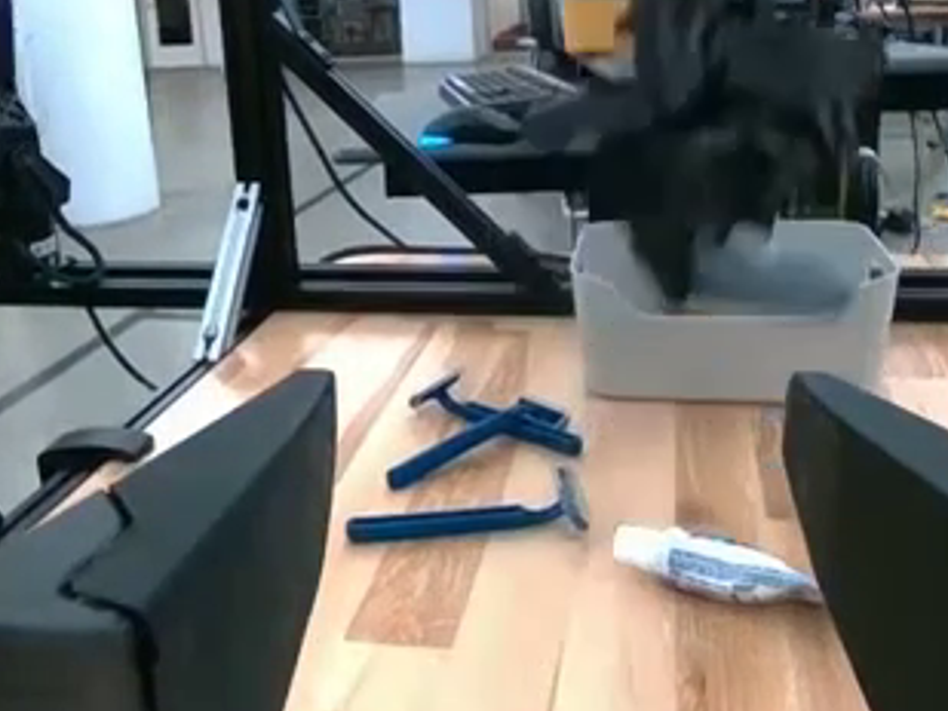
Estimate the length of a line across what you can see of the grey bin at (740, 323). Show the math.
Real span ~ 17.6 cm
Opposite edges: (578, 313), (891, 309)
Span in pixels = sqrt((891 - 578)**2 + (313 - 309)**2) = 313 px
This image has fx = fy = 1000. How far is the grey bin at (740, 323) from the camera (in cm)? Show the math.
Distance = focal length * real span / span in pixels = 1000 * 17.6 / 313 = 56.2 cm
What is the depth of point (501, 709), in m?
0.36
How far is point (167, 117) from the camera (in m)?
4.97
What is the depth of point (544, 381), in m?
0.65
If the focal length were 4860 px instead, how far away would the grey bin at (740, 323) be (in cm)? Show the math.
Distance = focal length * real span / span in pixels = 4860 * 17.6 / 313 = 273.3 cm
